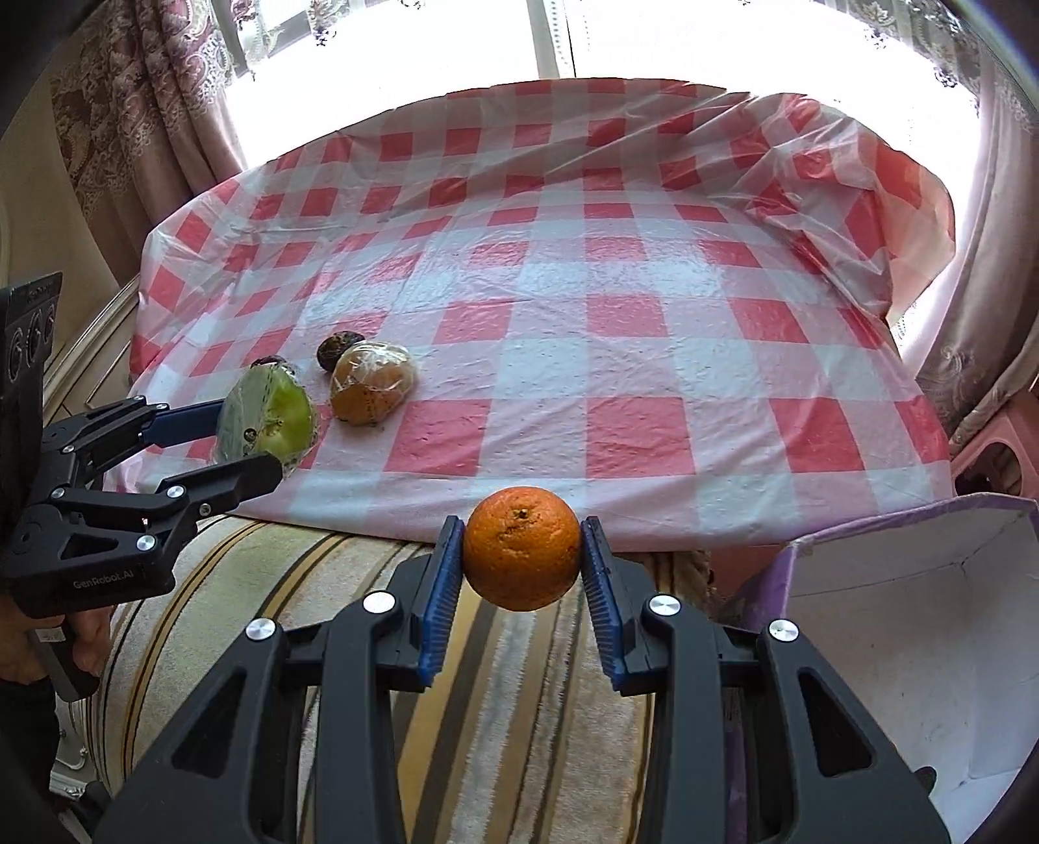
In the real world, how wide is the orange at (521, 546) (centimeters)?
3.2 centimeters
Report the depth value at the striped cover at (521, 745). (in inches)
4.3 inches
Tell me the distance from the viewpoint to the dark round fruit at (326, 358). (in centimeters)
27.7 centimeters
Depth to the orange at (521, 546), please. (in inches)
4.0 inches
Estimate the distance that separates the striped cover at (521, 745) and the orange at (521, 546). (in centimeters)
8.1 centimeters
